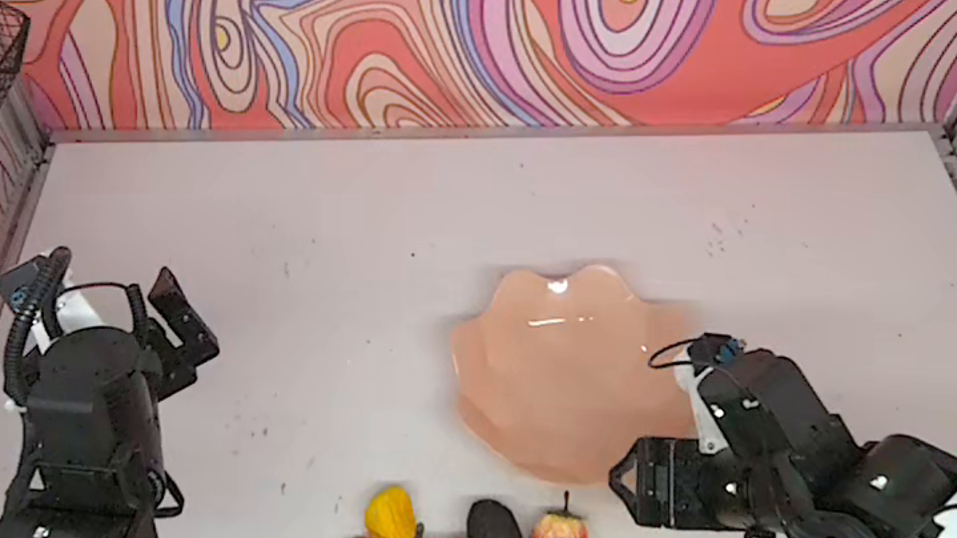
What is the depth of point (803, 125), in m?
1.287
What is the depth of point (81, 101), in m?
1.242
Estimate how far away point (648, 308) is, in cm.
101.1
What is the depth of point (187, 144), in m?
1.274
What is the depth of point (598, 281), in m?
1.025
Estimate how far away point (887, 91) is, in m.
1.254
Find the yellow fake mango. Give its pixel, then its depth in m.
(391, 513), 0.871 m
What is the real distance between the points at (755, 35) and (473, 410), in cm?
58.7
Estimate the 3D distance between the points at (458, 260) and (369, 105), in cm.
26.5
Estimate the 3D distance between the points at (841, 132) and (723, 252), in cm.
28.9
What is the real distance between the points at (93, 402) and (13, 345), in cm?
5.7
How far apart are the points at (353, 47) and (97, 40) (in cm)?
30.5
